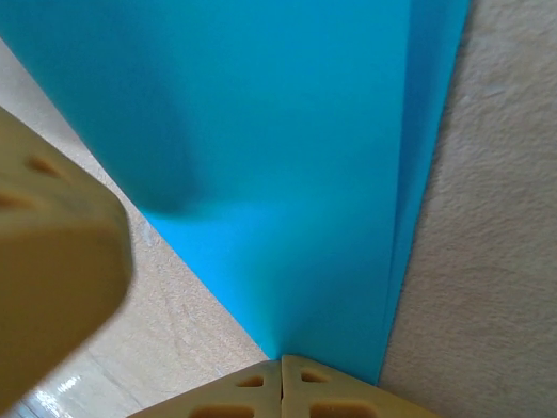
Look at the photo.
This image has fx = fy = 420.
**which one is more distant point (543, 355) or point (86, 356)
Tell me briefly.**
Between point (543, 355) and point (86, 356), the greater distance from the camera belongs to point (86, 356).

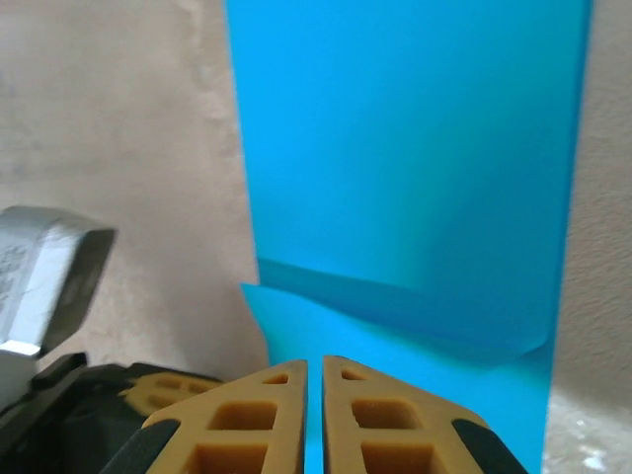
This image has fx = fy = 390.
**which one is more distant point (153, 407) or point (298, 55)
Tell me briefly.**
Between point (153, 407) and point (298, 55), the greater distance from the camera belongs to point (153, 407).

